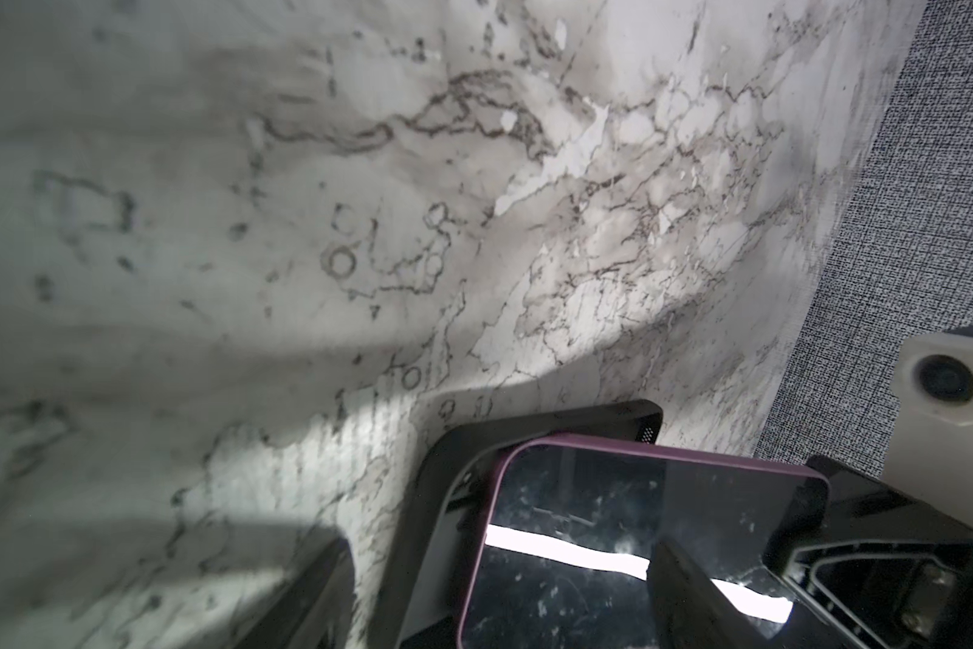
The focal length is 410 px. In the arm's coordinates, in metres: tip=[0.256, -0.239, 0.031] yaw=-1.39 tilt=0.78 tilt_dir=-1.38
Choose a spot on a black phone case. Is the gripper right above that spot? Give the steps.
Black phone case: at (426, 573)
Where the gripper would land: (448, 520)
Offset right in the image ≈ -0.005 m
Offset up in the image ≈ -0.019 m
Image right, in the arm's axes = (cos(yaw), sin(yaw)) = (cos(-1.39), sin(-1.39)) = (0.180, -0.984)
Image up, in the arm's axes = (-sin(yaw), cos(yaw)) = (0.984, 0.180)
Move = offset right × image right + offset up × image up = -0.005 × (0.180, -0.984) + (-0.019) × (0.984, 0.180) = (-0.020, 0.002) m
New position = tip + move = (0.256, -0.239) + (-0.020, 0.002) = (0.236, -0.237) m
Length of the move = √((-0.020)² + 0.002²) = 0.02010 m
Lined up (within 0.02 m)? 0.02010 ≥ 0.02, so no
